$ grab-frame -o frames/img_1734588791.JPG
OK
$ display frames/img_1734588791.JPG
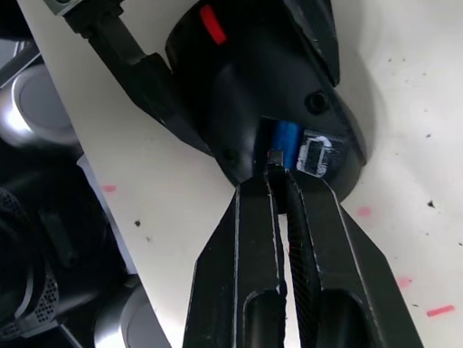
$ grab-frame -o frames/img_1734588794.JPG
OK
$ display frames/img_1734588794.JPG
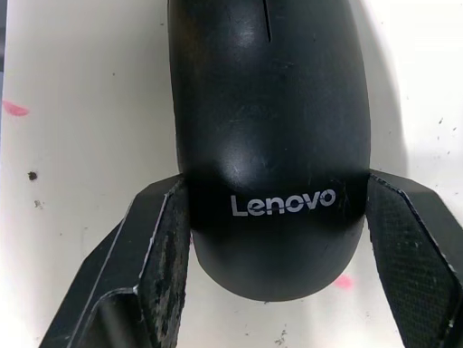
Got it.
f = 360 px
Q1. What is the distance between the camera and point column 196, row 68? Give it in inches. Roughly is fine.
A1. About 4 in

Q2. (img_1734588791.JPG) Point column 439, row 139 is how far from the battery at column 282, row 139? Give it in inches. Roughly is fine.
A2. About 3 in

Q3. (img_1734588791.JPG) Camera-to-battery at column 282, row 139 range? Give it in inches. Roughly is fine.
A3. About 5 in

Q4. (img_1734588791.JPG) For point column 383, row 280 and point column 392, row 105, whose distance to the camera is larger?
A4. Point column 392, row 105

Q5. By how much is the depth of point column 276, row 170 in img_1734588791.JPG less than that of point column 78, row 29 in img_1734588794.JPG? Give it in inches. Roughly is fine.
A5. 1 in

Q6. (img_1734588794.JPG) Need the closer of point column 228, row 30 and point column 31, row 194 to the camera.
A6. Point column 228, row 30

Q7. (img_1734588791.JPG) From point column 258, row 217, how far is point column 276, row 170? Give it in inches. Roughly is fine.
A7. About 1 in

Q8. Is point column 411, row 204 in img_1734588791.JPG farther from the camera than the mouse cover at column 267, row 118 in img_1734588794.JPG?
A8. Yes

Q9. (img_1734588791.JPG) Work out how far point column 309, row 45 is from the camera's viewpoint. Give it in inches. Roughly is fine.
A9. About 5 in

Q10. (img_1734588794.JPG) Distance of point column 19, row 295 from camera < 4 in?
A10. No

